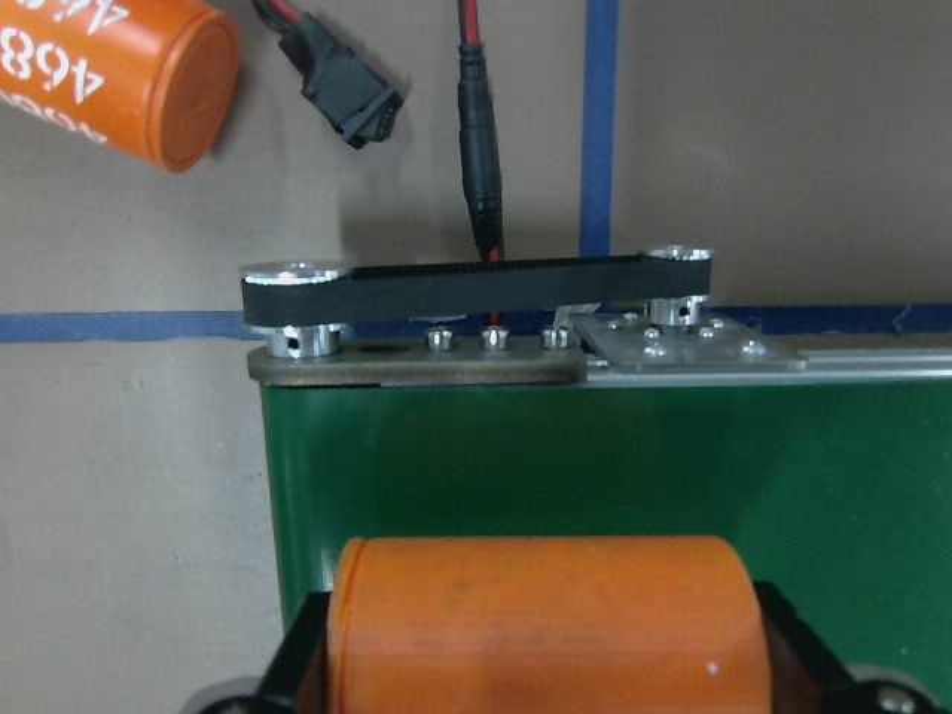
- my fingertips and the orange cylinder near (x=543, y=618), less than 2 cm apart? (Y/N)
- N
